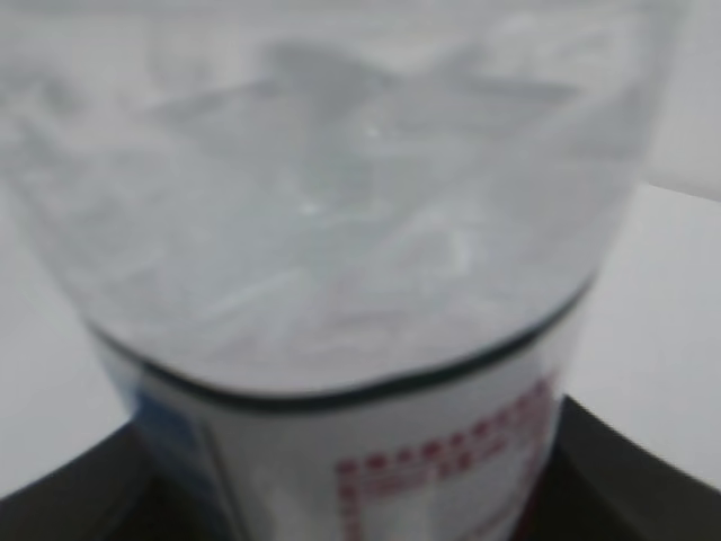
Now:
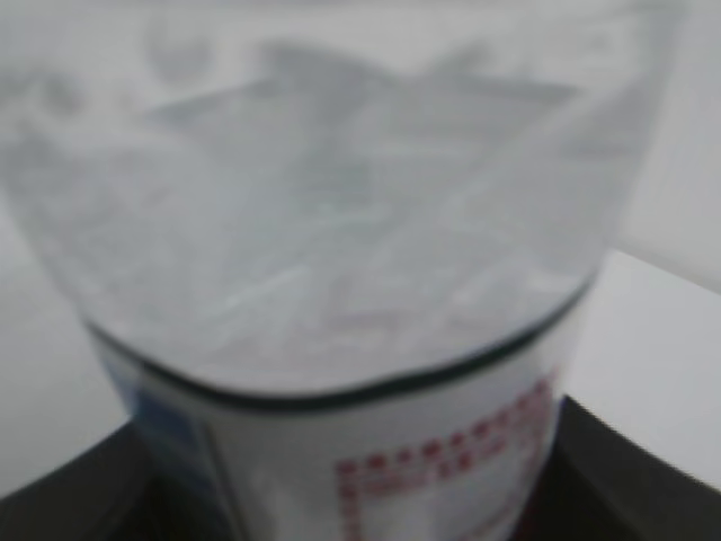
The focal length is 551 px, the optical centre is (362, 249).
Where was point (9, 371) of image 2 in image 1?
out of view
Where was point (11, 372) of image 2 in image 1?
out of view
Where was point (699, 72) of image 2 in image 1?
out of view
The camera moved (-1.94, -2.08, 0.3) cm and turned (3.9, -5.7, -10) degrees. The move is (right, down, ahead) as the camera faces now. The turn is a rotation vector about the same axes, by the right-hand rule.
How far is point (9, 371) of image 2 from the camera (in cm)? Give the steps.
In image 1: out of view, so can't triangulate
Depth ≈ 27.6 cm
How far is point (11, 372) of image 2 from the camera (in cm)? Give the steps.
In image 1: out of view, so can't triangulate
Depth ≈ 27.5 cm
